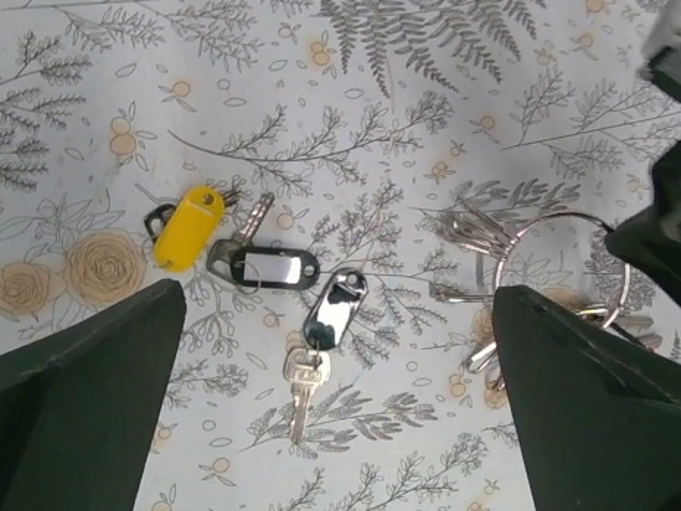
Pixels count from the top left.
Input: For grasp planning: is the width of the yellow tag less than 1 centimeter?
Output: No.
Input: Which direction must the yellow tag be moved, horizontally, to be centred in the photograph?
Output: Right.
